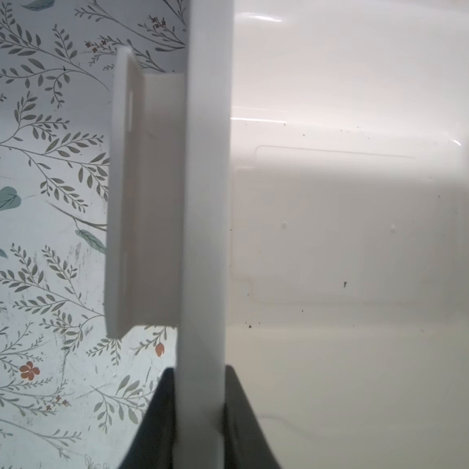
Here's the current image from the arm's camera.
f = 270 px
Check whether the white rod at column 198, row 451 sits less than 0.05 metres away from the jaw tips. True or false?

true

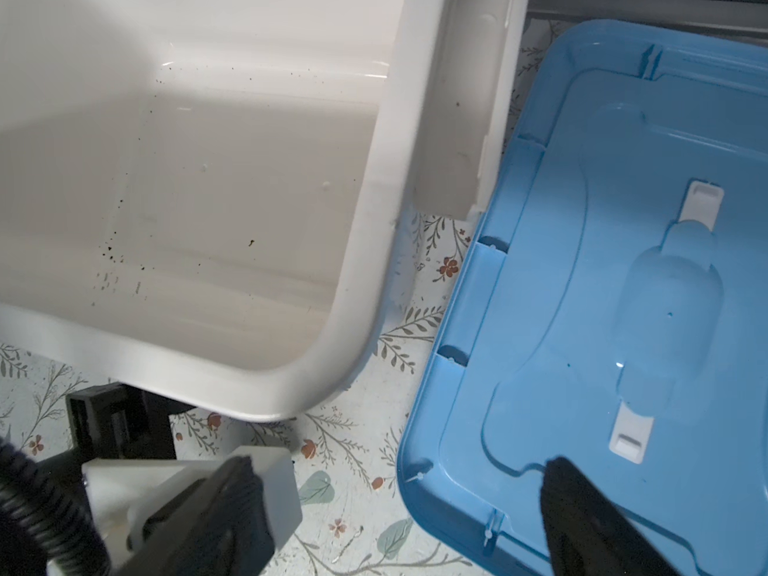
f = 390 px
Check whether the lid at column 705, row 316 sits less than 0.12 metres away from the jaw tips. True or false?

false

